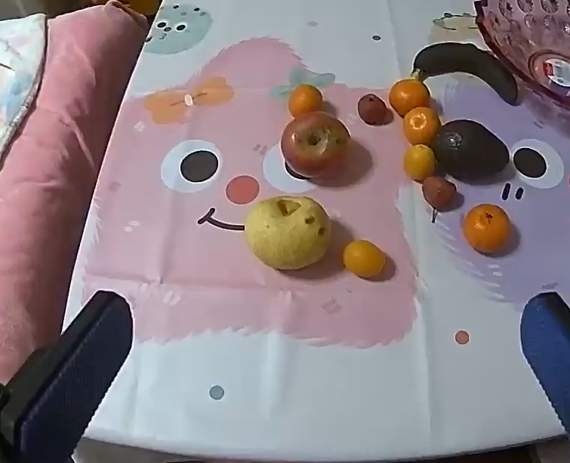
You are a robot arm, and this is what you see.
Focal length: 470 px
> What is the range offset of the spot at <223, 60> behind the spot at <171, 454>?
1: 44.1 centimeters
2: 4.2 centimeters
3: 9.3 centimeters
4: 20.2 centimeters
4
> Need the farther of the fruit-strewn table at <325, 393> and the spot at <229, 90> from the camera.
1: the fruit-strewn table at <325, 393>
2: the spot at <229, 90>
2
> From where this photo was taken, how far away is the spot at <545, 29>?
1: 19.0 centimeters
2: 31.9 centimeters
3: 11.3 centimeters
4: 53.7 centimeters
4
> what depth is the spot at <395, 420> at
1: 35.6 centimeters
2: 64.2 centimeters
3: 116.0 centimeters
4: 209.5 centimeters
1
